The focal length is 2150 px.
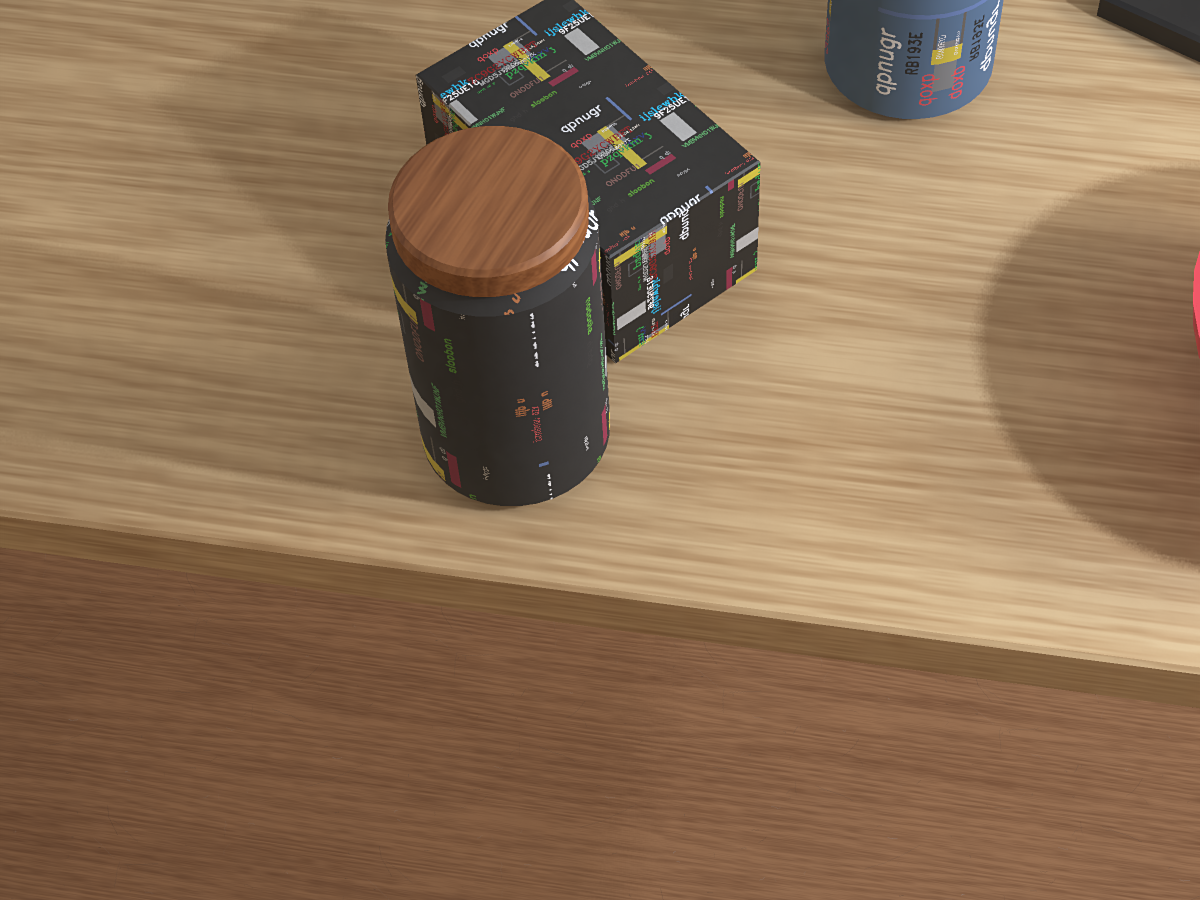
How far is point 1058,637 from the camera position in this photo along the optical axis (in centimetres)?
82.9

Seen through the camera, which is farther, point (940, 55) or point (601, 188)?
point (940, 55)

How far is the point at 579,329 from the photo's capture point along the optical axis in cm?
79.4

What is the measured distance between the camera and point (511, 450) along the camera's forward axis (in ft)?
2.731

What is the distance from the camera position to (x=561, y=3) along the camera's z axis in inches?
36.77

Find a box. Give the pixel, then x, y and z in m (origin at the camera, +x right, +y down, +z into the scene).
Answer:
[625, 154], at (0.010, -0.121, 0.883)

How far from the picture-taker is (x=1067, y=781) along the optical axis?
1.699m

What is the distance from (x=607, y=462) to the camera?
34.75 inches

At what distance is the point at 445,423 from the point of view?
83.1 centimetres

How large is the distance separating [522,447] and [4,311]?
26.1cm

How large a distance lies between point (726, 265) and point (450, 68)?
0.472 feet

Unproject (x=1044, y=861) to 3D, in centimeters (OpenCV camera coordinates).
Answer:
(34.3, 31.7, 166.1)

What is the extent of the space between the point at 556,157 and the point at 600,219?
8.8 cm

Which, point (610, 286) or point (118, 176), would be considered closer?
point (610, 286)

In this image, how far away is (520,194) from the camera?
769 mm

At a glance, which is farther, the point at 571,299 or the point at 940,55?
the point at 940,55

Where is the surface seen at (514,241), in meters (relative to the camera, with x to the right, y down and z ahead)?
(-0.030, -0.073, 0.756)

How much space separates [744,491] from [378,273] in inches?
7.70
